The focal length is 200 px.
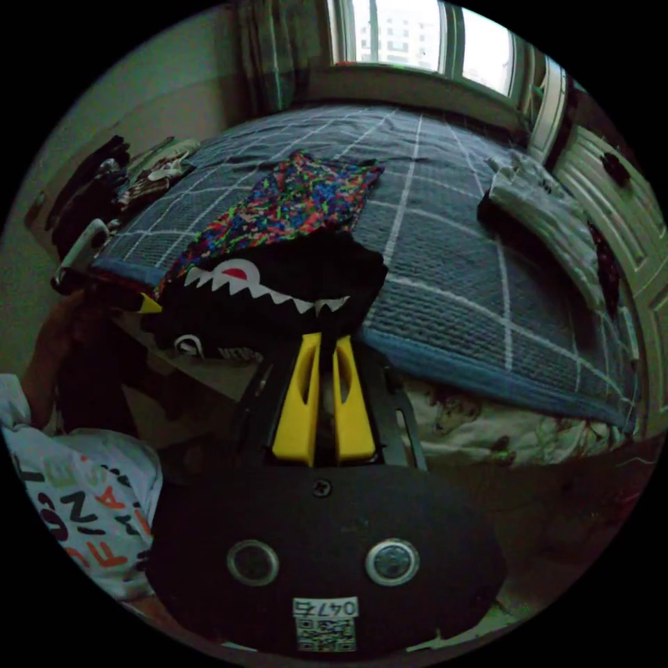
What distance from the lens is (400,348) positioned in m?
0.19

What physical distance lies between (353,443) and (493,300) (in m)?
0.26

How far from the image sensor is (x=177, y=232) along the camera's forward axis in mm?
273

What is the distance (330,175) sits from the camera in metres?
0.30

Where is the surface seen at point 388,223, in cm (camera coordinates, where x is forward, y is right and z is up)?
(25.8, 7.9, 17.6)

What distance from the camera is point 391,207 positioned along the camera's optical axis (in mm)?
273

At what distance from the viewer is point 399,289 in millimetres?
213

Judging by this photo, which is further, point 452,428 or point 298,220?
point 298,220

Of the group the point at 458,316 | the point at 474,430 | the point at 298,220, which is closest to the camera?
the point at 474,430

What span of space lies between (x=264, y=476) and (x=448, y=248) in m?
0.32

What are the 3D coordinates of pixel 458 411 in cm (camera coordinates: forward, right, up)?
(17.2, 12.8, -7.4)

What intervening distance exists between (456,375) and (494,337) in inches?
3.09

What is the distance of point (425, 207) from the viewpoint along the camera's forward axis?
272mm

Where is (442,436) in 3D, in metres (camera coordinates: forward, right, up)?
(0.166, 0.108, -0.097)

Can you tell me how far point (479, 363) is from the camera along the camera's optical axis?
0.582 ft

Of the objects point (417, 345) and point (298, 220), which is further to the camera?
point (298, 220)

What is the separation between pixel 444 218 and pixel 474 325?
19.9 centimetres

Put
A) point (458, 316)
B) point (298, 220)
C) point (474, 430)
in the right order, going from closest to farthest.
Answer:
1. point (474, 430)
2. point (458, 316)
3. point (298, 220)

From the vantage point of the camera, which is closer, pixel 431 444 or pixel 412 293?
pixel 431 444

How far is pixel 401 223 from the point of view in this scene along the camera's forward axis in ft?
0.84

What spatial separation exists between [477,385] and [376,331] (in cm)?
12.4

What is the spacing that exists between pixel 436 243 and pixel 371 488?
29.8 centimetres

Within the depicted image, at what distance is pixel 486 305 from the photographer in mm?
204
